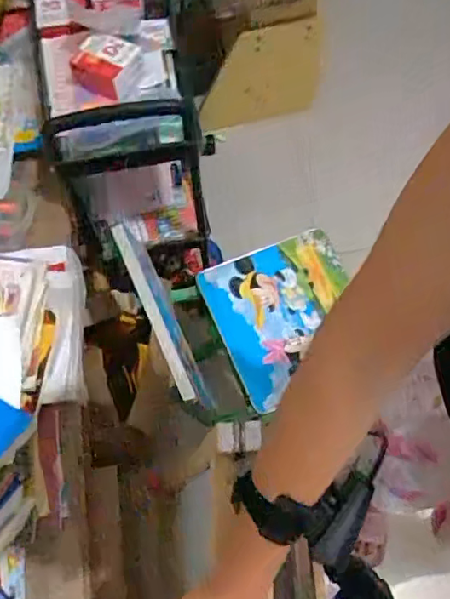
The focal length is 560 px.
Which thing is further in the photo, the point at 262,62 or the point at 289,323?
the point at 262,62

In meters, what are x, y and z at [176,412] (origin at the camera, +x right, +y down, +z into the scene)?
(-0.093, 0.223, 1.075)

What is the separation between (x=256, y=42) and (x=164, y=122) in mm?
686

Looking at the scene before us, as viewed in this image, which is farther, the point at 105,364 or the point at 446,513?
the point at 105,364

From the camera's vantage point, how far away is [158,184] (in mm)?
1165

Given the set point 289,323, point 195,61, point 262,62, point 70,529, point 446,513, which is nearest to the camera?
point 446,513

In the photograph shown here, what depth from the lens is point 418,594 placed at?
112.6cm

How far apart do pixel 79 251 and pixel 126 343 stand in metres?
0.204

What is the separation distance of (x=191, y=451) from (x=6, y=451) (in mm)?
402

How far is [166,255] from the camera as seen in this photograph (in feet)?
4.318

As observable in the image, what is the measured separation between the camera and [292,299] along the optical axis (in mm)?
1043

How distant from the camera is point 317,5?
145.6 cm

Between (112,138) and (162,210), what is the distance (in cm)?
28.2

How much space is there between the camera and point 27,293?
0.783 metres

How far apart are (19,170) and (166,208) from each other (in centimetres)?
28.3

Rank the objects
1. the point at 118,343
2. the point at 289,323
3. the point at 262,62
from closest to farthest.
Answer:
the point at 289,323
the point at 118,343
the point at 262,62

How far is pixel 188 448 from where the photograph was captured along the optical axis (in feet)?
3.309

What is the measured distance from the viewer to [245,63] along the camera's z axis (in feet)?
4.849

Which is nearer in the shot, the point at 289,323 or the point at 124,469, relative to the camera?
the point at 124,469

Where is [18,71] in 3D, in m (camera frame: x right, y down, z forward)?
(-0.359, -0.393, 1.040)

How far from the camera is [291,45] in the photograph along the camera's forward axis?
1.518 meters

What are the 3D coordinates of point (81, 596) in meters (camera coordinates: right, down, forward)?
(-0.200, 0.415, 0.745)

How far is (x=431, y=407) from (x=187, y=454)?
1.925 ft
